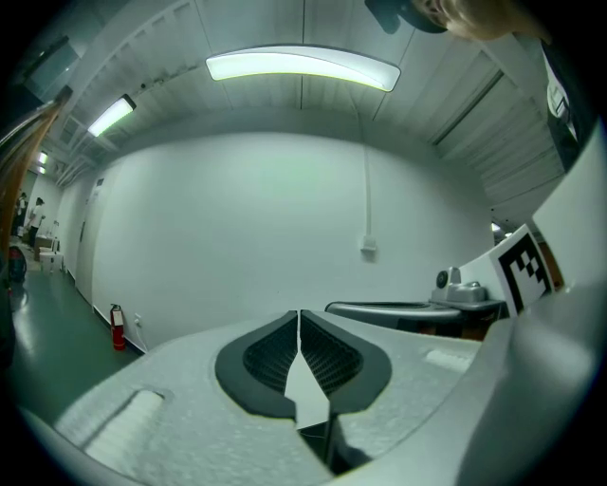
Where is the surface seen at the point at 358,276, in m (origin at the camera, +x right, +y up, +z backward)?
(0.363, -0.230, -0.861)

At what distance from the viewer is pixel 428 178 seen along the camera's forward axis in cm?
101.0

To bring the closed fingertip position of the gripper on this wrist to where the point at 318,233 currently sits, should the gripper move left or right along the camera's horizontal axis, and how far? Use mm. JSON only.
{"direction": "right", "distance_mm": 94}

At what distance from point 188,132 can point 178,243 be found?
1.19 meters

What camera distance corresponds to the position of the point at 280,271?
0.86 m

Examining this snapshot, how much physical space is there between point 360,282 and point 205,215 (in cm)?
116.1

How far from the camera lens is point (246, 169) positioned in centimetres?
96.9

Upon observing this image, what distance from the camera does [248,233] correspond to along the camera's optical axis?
891mm

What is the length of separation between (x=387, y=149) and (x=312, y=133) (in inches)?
26.70

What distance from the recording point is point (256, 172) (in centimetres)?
96.5

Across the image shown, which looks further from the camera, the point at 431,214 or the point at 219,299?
the point at 431,214

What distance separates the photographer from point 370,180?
97.2cm

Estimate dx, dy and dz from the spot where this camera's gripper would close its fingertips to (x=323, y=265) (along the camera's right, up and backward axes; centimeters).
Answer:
(12.7, -9.8, -75.6)

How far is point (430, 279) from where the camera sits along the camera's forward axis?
876mm

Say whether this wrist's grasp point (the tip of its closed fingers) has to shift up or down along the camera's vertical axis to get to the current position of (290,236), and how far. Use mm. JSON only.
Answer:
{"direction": "up", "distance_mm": 78}

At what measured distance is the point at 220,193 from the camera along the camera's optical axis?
936mm

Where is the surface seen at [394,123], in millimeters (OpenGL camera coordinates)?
(929, 1181, -1052)

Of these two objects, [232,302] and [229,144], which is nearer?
[232,302]

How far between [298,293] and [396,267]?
696 mm

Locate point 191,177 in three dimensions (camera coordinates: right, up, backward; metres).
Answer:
(-0.922, 0.531, -0.956)

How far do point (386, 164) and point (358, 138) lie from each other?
33.6 cm

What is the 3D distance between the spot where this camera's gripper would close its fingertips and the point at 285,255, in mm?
770

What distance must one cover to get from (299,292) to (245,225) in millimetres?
553

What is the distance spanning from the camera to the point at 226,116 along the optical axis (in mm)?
1066
